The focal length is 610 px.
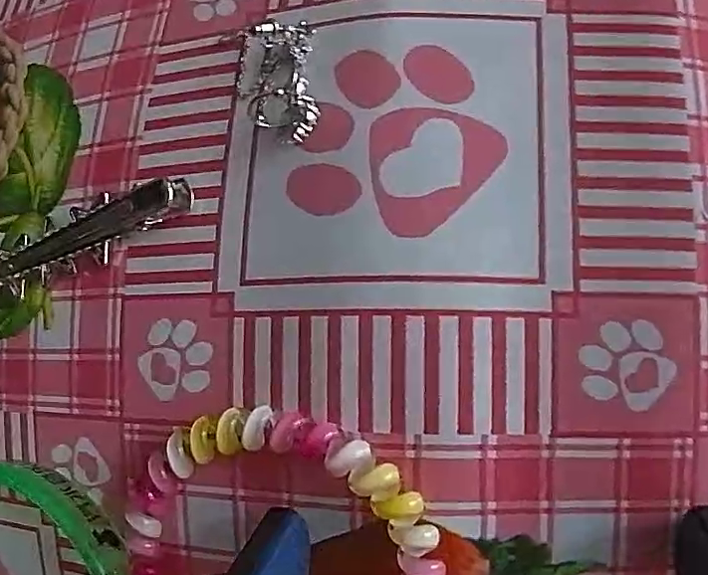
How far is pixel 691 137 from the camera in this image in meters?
0.112

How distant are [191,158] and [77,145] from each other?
1.49 inches

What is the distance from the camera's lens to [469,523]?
0.367ft

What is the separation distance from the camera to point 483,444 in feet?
0.373

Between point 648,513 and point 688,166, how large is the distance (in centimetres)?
7.2

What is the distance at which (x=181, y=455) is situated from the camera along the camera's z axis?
122mm

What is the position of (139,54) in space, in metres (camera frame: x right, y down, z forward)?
(-0.059, -0.062, 0.148)

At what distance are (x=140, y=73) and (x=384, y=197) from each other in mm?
76

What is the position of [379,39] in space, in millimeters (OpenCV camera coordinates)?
(4, -56, 131)

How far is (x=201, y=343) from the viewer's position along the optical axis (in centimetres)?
13.1

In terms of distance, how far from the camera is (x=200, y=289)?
0.133m

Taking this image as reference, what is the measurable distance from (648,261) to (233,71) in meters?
0.103

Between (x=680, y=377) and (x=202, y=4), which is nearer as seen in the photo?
(x=680, y=377)

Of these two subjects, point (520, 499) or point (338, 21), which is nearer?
point (520, 499)

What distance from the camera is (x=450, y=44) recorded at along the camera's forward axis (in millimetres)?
127

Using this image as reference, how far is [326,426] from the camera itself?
0.385 ft
